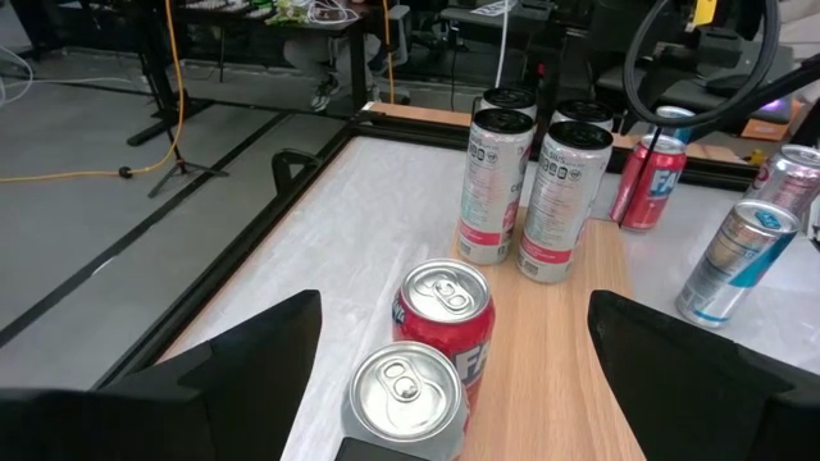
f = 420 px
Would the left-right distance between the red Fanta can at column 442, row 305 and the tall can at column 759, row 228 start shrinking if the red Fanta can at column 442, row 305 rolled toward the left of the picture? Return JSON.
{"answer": "no"}
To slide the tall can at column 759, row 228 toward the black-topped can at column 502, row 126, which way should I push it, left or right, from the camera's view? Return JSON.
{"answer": "left"}
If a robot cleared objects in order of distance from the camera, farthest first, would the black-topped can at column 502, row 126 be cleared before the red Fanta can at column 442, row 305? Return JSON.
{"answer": "yes"}
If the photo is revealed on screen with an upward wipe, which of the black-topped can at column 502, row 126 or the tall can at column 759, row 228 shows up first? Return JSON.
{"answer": "the tall can"}
